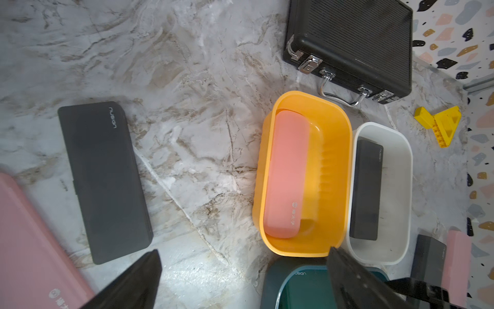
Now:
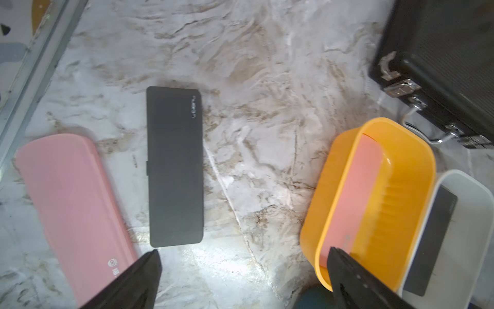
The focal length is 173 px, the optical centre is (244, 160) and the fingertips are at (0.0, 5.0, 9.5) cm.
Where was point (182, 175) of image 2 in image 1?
[116, 187]
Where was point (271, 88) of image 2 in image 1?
[194, 87]
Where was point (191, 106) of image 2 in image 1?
[111, 117]
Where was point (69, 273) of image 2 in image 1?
out of view
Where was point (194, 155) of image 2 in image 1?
[126, 165]
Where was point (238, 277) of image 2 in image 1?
[201, 272]
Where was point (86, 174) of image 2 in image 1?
[6, 210]
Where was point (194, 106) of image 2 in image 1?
[113, 117]
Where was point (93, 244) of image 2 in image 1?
[29, 280]
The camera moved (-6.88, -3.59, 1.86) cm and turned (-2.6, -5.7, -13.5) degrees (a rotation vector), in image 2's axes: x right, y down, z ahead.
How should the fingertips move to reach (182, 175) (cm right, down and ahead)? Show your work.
Same point in image 1: (116, 187)
Lens distortion: small
Corrected for the turn = (116, 187) rotated by (2.6, 5.7, 13.5) degrees = (139, 151)
Parallax in x = 139 - 182 = -43 px
Pixels from centre = 139 - 244 = -105 px
Depth = (focal length × move right - pixels from centre × move ahead) / parallax = (173 × (-6.88) - (-105) × 1.86) / (-43) = (-1190.24 - (-195.3)) / (-43) = -994.94 / (-43) = 23.1 cm
Right of the camera ≈ -8.3 cm
Down from the camera ≈ 1.8 cm
Offset = (right, down, depth) - fingertips = (-8.3, 1.8, 23.1) - (0.0, 5.0, 9.5) = (-8.3, -3.2, 13.6) cm
Is that point where the fingertips would close? no
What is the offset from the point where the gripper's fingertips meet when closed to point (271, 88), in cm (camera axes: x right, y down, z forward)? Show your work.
Same point in image 1: (194, 87)
Lens distortion: small
Corrected for the turn = (194, 87) rotated by (2.6, 5.7, 13.5) degrees = (230, 71)
Parallax in x = 230 - 271 = -41 px
Pixels from centre = 230 - 244 = -14 px
Depth = (focal length × move right - pixels from centre × move ahead) / parallax = (173 × (-6.88) - (-14) × 1.86) / (-41) = (-1190.24 - (-26.04)) / (-41) = -1164.2 / (-41) = 28.4 cm
Right of the camera ≈ 4.4 cm
Down from the camera ≈ -11.0 cm
Offset = (right, down, depth) - fingertips = (4.4, -11.0, 28.4) - (0.0, 5.0, 9.5) = (4.4, -16.0, 18.9) cm
Is that point where the fingertips would close? no
